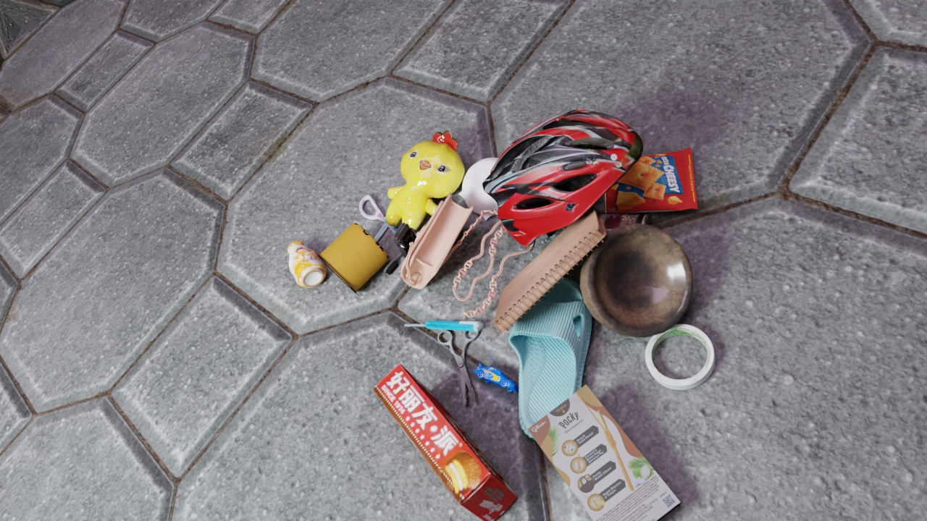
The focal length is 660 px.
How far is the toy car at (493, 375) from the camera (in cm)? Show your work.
Edges: (474, 368), (518, 388)
True size: about 7.4 cm
Size in the image = sqrt((518 - 474)^2 + (388 - 368)^2) = 48 px
Distance from the camera = focal length * true size / size in the image = 660 * 7.4 / 48 = 101.8 cm
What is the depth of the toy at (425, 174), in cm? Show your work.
Edges: (456, 142), (385, 216)
True size: about 19.8 cm
Size in the image = sqrt((456 - 385)^2 + (216 - 142)^2) = 103 px
Distance from the camera = focal length * true size / size in the image = 660 * 19.8 / 103 = 126.9 cm
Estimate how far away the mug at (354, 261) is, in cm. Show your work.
Edges: (336, 238), (373, 276)
True size: about 9.9 cm
Size in the image = sqrt((373 - 336)^2 + (276 - 238)^2) = 53 px
Distance from the camera = focal length * true size / size in the image = 660 * 9.9 / 53 = 123.3 cm
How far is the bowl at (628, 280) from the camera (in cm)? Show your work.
Edges: (636, 223), (636, 337)
True size: about 16.6 cm
Size in the image = 337 - 223 = 114 px
Distance from the camera = focal length * true size / size in the image = 660 * 16.6 / 114 = 96.1 cm
